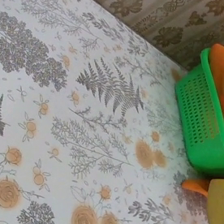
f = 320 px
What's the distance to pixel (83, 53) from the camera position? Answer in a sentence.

Seen from the camera, pixel (83, 53) lies at a depth of 49.5cm.

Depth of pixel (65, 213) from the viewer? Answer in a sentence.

Relative to the camera, pixel (65, 213) sits at a depth of 36.0cm.

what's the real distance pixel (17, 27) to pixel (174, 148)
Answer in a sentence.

The distance from pixel (17, 27) to pixel (174, 148) is 34.9cm.

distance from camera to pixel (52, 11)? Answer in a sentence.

From the viewpoint of this photo, pixel (52, 11) is 47.3cm away.

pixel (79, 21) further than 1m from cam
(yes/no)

No

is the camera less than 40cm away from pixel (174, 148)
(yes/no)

No

